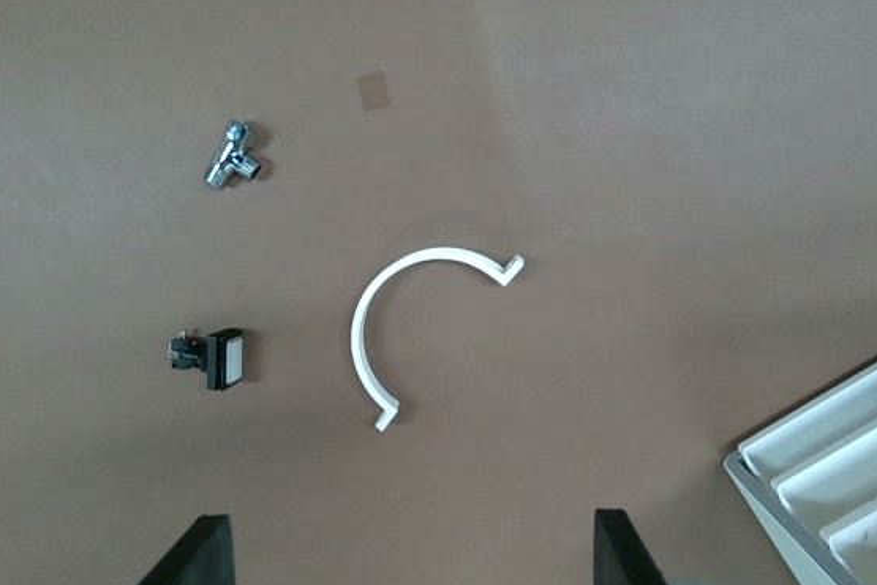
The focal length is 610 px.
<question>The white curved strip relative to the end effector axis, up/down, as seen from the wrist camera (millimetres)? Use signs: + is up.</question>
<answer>46</answer>
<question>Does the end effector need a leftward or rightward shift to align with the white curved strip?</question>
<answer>right</answer>
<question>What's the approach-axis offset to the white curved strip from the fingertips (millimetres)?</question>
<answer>367</answer>
